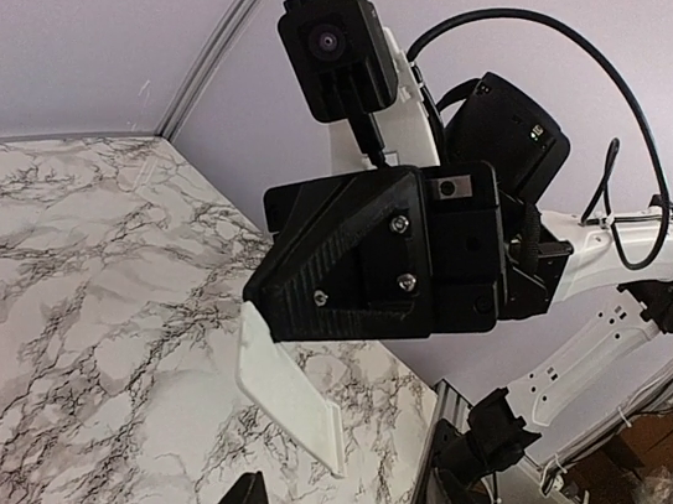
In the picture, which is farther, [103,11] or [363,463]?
[103,11]

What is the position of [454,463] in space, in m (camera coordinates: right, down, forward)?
(0.155, 0.276, 0.485)

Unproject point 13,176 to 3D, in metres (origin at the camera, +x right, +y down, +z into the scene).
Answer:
(-0.405, -0.100, 0.412)

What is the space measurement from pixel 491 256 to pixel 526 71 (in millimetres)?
549

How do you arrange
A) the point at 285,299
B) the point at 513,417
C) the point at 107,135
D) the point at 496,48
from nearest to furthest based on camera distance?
the point at 285,299 < the point at 513,417 < the point at 496,48 < the point at 107,135

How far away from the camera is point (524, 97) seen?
0.204m

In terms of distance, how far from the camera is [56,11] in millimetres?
410

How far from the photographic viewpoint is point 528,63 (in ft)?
1.843

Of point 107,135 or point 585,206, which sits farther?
point 107,135

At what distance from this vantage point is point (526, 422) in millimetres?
420

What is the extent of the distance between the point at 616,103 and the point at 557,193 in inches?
7.12

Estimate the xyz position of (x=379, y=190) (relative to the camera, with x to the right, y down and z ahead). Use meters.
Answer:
(0.015, -0.021, 0.140)

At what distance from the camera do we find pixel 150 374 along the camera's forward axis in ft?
1.183

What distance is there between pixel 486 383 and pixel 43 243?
711mm

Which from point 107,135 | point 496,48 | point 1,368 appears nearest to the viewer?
point 1,368

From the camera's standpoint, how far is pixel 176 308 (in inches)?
17.73

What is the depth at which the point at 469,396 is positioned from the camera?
0.709 m

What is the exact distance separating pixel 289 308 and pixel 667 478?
7.317 feet

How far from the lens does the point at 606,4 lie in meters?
0.492

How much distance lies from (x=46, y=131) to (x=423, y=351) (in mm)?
741

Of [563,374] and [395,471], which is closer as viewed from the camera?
[563,374]

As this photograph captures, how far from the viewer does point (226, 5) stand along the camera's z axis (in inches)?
26.40

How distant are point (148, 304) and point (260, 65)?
0.503 metres
